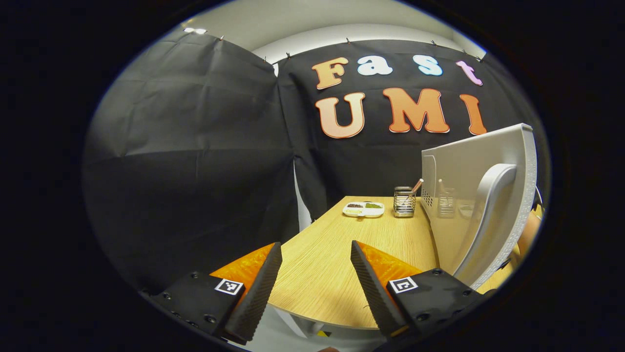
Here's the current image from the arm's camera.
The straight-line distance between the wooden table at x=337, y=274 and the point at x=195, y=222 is 0.540 meters.
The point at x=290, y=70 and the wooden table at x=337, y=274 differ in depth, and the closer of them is the wooden table at x=337, y=274.
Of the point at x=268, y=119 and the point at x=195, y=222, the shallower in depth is the point at x=195, y=222.
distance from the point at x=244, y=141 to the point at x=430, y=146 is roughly 0.994 meters
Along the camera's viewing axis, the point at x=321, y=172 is 1.123 meters out.
